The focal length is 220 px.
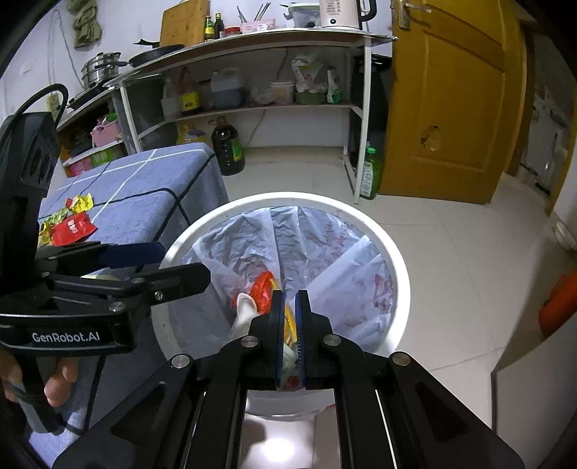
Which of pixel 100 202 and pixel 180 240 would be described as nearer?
pixel 180 240

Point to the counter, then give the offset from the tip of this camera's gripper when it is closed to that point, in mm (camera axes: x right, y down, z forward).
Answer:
[144, 187], offset (-225, -123, 161)

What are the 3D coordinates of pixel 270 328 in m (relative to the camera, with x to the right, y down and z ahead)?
(-0.007, 0.035, 0.087)

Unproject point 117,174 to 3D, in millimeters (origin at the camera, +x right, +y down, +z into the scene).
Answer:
(-371, -149, 364)

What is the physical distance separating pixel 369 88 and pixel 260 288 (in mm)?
727

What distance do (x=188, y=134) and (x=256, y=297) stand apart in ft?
3.626

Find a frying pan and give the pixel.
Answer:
[158,49]

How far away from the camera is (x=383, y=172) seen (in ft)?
2.933

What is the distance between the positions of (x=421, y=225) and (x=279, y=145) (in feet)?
2.907

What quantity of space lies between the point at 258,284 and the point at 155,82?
1.245 metres

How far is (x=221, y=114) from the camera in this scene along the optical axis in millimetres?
1007

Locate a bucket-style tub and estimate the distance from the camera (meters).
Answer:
(281, 92), 0.861 meters

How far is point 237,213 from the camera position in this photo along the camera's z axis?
26.9cm

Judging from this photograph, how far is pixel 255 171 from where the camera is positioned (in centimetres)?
119.6

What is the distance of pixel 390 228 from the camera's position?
818 mm

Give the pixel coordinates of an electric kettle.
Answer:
(340,12)

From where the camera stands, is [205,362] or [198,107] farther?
[198,107]

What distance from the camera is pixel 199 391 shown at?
62 mm

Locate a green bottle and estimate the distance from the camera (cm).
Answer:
[369,171], 85.1 cm

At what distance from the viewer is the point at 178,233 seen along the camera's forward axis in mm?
281

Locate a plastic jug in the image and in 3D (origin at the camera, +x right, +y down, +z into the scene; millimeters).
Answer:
(225, 88), at (-296, -741, 850)

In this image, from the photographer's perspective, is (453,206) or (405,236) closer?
(405,236)

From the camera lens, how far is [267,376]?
0.065 metres
